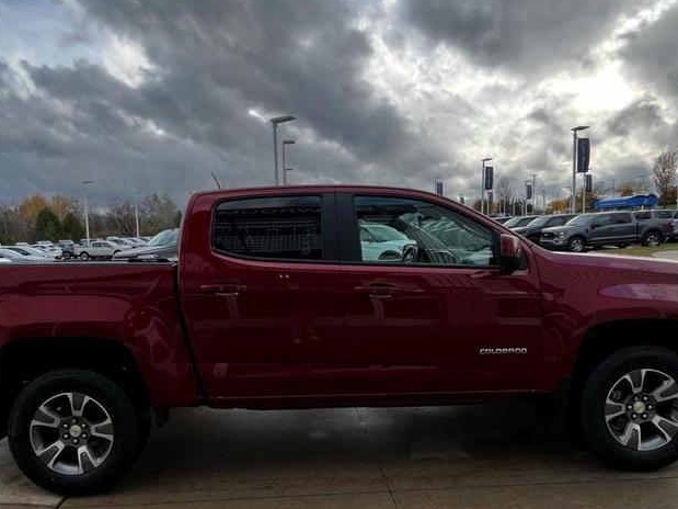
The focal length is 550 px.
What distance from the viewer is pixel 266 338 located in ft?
11.2

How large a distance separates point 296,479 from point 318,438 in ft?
2.56

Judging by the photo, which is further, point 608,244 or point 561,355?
point 608,244

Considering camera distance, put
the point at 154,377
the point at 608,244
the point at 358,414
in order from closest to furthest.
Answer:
the point at 154,377 < the point at 358,414 < the point at 608,244

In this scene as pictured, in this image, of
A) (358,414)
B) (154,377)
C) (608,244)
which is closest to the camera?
(154,377)

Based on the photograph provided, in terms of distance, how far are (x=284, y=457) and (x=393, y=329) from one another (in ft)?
4.49

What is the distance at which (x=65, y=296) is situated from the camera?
327cm

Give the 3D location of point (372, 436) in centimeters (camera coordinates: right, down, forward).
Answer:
(27, 147, 442)

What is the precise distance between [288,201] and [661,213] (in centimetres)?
3170

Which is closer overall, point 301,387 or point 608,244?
point 301,387

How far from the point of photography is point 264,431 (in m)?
4.54

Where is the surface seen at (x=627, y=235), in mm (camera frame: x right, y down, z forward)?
(14029, -896, 28098)

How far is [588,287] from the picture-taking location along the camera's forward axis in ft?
12.0

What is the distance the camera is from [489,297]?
3.56 m

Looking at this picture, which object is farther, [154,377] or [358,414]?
[358,414]

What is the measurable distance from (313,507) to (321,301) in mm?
1236

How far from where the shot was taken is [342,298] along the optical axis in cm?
343

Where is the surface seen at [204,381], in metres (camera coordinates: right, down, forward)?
(-0.86, 0.81, 3.43)

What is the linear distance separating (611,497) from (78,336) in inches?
134

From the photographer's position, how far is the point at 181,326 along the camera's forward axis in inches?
133

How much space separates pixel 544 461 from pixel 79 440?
3.16 meters

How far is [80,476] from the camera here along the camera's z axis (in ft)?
10.9

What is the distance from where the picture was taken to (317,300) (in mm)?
3414
